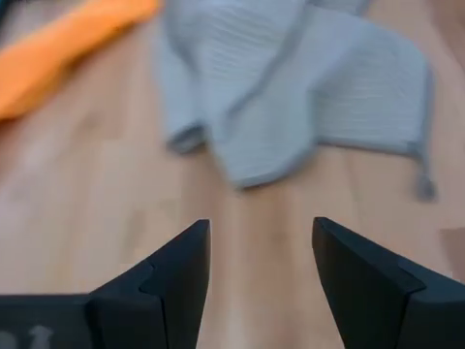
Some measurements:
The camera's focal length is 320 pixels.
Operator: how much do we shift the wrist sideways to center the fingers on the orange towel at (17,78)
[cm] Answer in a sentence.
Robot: To line the gripper up with the orange towel at (17,78), it needs to move 24.9 cm to the left.
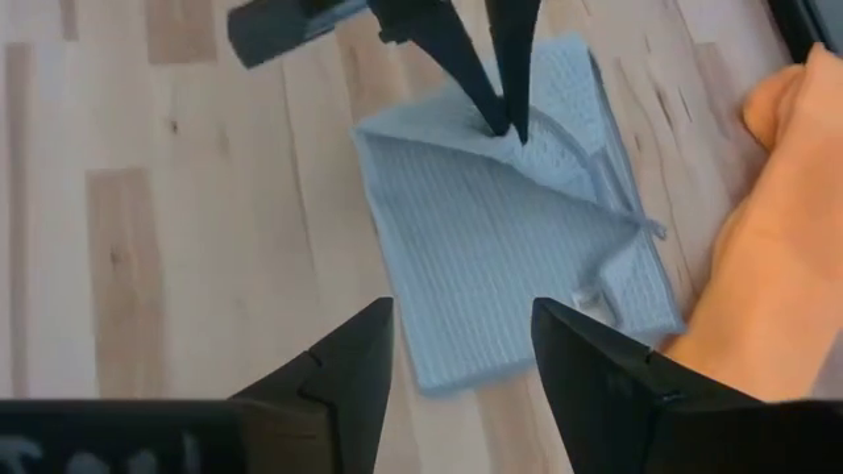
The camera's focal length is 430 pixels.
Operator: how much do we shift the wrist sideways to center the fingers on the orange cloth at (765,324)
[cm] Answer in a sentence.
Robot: To line the gripper up with the orange cloth at (765,324), it needs to move 21.9 cm to the right.
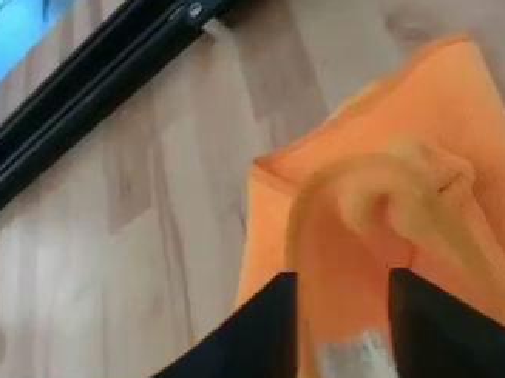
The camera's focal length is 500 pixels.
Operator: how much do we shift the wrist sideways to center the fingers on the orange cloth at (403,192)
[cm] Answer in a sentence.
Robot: To line the gripper up with the orange cloth at (403,192), it needs to move 2.7 cm to the right.
